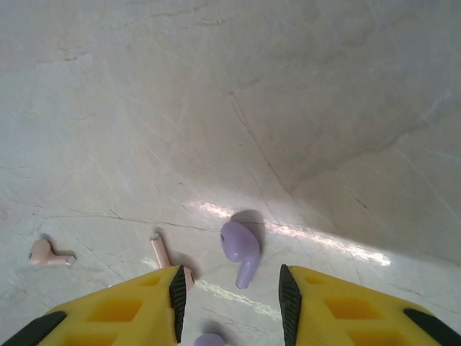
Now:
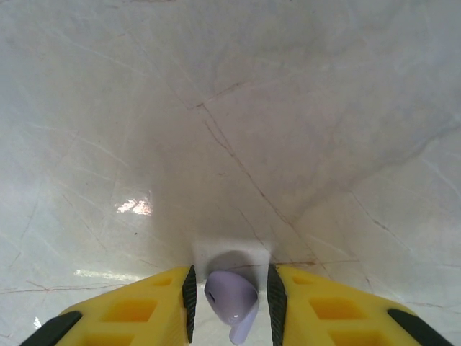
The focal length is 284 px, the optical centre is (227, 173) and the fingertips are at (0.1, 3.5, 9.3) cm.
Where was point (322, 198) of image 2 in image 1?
[313, 173]
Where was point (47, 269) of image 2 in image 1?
[122, 202]
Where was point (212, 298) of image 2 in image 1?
[223, 238]
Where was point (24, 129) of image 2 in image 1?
[125, 101]
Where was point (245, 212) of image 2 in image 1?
[256, 177]
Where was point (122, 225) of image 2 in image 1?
[173, 175]
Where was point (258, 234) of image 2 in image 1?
[264, 197]
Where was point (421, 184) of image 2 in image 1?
[396, 172]
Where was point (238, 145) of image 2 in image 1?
[254, 124]
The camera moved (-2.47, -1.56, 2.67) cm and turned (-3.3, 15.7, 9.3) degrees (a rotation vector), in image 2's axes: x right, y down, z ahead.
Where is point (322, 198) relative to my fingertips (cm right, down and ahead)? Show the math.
Same point in image 1: (313, 173)
Lens distortion: small
With the camera's turn undone = (313, 173) rotated by (3.3, -15.7, -9.3) degrees = (231, 150)
Shift in x = 231 - 322 = -91 px
Pixels from centre = 231 - 227 = 4 px
Depth = (focal length × move right - pixels from centre × move ahead) / shift = (284 × (-2.47) - 4 × 2.67) / (-91) = (-701.48 - 10.68) / (-91) = -712.16 / (-91) = 7.8 cm
Right of the camera = (x - centre x) × depth / focal length = (322 - 227) × 7.8 / 284 = 2.6 cm
Down from the camera = (y - centre y) × depth / focal length = (198 - 173) × 7.8 / 284 = 0.7 cm
Offset = (right, down, depth) - fingertips = (2.6, 0.7, 7.8) - (0.1, 3.5, 9.3) = (2.5, -2.8, -1.5) cm
Would the fingertips close on that exact spot? no
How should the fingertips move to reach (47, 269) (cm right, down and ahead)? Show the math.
Same point in image 1: (122, 202)
Lens distortion: small
With the camera's turn undone = (122, 202) rotated by (3.3, -15.7, -9.3) degrees = (28, 215)
Shift in y = 215 - 269 = -54 px
Pixels from centre = 215 - 173 = 42 px
Depth = (focal length × move down - pixels from centre × move ahead) / shift = (284 × (-1.56) - 42 × 2.67) / (-54) = (-443.04 - 112.14) / (-54) = -555.18 / (-54) = 10.3 cm
Right of the camera = (x - centre x) × depth / focal length = (47 - 227) × 10.3 / 284 = -6.5 cm
Down from the camera = (y - centre y) × depth / focal length = (269 - 173) × 10.3 / 284 = 3.5 cm
Offset = (right, down, depth) - fingertips = (-6.5, 3.5, 10.3) - (0.1, 3.5, 9.3) = (-6.6, 0.0, 1.0) cm
Would the fingertips close on that exact spot? no
